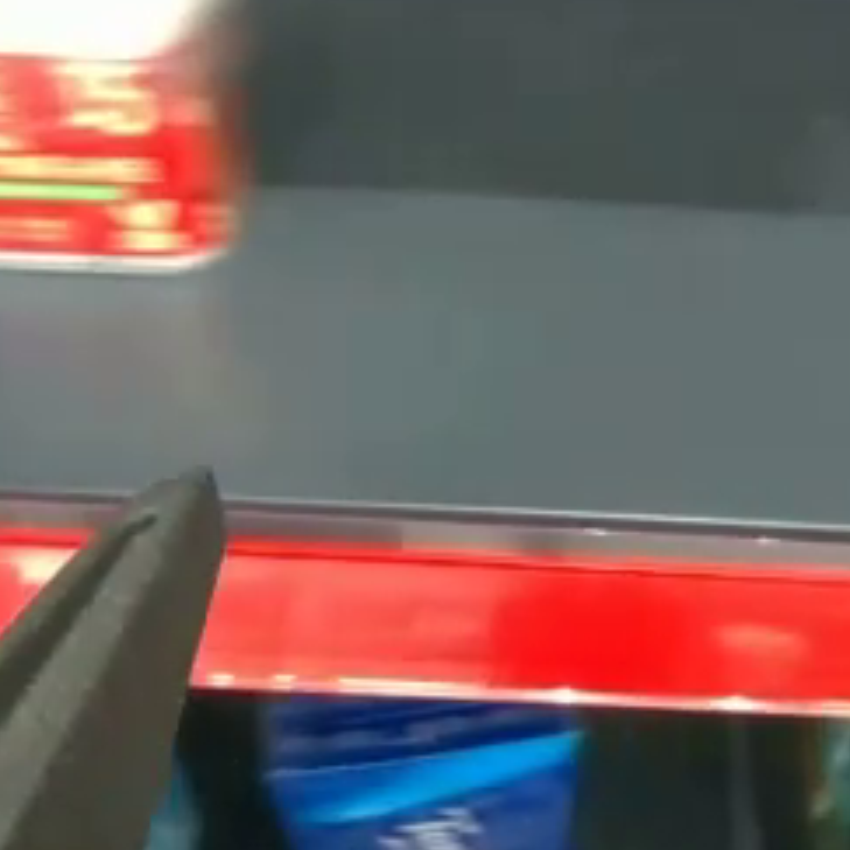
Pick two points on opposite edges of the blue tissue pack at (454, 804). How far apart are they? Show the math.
Physical span ≈ 14.2 cm
Endpoints: (278, 804), (571, 804)
Apparent span = 571 - 278 = 293 px
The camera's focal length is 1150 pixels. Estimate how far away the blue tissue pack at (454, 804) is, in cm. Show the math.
Depth = focal length * physical span / apparent span = 1150 * 14.2 / 293 = 55.7 cm
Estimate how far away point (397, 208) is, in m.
0.354
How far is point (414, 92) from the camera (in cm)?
40.1
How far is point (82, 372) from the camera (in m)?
0.301
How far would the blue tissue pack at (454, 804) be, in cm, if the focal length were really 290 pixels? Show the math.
Depth = focal length * physical span / apparent span = 290 * 14.2 / 293 = 14.1 cm
